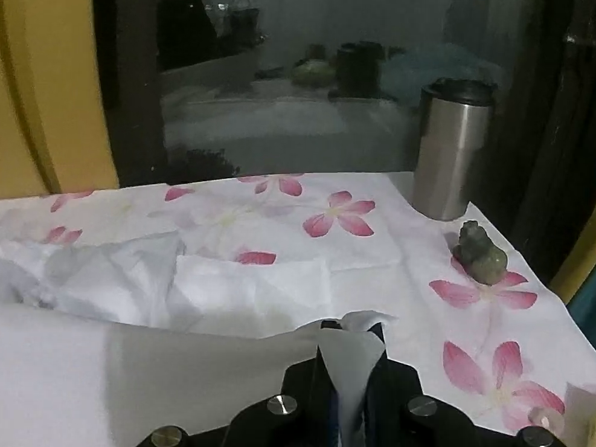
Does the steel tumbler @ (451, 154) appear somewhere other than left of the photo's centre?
yes

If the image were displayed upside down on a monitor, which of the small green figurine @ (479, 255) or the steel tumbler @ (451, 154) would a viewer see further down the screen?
the steel tumbler

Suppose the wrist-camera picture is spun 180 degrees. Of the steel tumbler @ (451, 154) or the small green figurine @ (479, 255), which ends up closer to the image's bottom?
the steel tumbler

